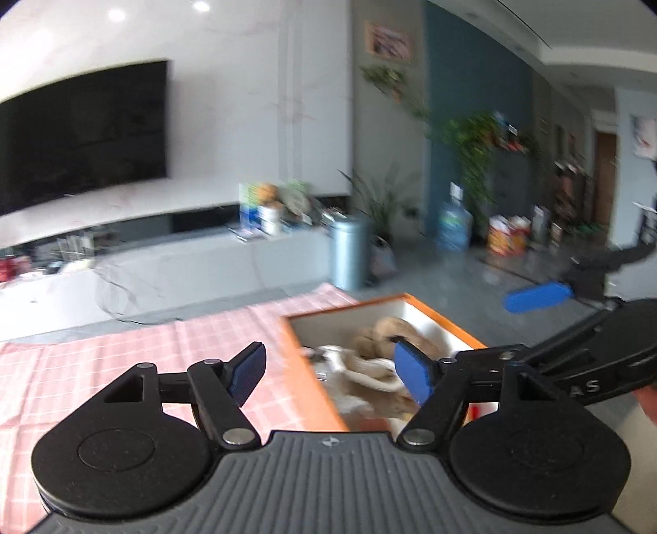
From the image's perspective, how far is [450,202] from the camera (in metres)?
2.561

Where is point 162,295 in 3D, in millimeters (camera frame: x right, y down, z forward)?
(-899, 109, 1471)

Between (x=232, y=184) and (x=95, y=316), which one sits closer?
(x=95, y=316)

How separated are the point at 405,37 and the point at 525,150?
1.704 meters

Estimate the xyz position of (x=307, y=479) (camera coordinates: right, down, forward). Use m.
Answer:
(-0.004, 0.037, 0.047)

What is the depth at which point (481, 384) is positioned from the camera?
8.4cm

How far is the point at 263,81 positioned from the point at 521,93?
3134 mm

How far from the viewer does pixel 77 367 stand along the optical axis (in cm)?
41.8

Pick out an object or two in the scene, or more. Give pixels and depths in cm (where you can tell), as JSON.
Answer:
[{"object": "orange-rimmed white box", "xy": [435, 310]}, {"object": "black screen", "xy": [82, 136]}, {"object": "grey lidded bin", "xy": [349, 253], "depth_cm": 171.7}, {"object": "pink checked tablecloth", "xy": [123, 361], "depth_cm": 46.3}]

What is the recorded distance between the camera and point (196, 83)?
140.6 centimetres

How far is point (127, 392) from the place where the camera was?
0.240ft

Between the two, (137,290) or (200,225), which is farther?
(200,225)

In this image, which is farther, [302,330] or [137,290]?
[137,290]

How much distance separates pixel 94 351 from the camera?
0.476m

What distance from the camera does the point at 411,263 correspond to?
221.7 centimetres

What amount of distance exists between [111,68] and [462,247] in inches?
113.80

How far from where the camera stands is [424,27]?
1925 millimetres

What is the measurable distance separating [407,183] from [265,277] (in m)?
1.372
